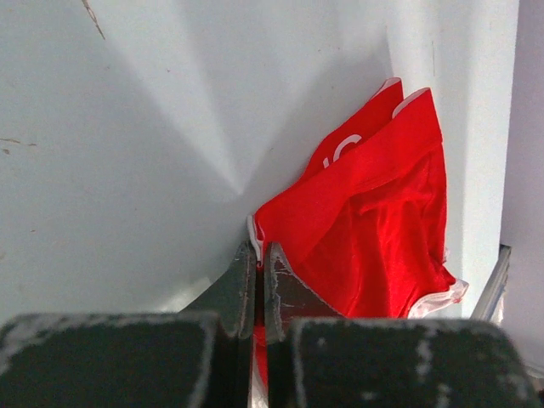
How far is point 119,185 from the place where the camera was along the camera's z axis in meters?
0.107

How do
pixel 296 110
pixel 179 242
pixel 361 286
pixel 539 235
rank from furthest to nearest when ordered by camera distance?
pixel 539 235 → pixel 361 286 → pixel 296 110 → pixel 179 242

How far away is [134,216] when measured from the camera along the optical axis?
0.371ft

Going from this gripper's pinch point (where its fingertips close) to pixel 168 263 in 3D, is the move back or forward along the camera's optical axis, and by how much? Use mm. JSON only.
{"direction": "back", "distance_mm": 24}

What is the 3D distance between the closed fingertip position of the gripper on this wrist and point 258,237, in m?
0.006

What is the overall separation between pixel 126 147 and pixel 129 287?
0.045 m

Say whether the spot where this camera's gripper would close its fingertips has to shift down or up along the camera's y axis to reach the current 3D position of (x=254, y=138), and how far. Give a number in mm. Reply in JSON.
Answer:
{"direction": "up", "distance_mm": 45}

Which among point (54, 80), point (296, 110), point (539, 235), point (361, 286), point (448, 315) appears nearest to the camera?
point (54, 80)

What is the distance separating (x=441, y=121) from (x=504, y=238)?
47.2 centimetres

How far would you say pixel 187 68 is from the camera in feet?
0.384

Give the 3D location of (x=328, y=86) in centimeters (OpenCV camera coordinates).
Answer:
(2.7, -5.6, 17.5)

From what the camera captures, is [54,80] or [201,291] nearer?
[54,80]

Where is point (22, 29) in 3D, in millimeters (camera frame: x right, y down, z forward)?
(-58, -41, 83)

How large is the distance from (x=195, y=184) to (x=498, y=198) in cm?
52.2

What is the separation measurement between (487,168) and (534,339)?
1.624 ft

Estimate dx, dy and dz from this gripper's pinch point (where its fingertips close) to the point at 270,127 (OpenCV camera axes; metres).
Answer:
(0.003, -0.051, 0.002)

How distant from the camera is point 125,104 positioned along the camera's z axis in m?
0.104

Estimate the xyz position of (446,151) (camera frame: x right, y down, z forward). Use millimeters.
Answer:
(151, -45, 317)

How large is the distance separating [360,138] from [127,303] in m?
0.130

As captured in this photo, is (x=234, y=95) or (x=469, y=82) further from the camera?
(x=469, y=82)

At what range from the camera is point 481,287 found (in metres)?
0.545

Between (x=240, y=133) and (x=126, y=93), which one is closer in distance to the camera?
(x=126, y=93)

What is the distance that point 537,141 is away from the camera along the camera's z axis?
1.752ft

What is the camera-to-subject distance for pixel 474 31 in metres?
0.319

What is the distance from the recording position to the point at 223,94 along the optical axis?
130mm

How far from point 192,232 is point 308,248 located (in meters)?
0.057

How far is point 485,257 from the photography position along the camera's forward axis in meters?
0.523
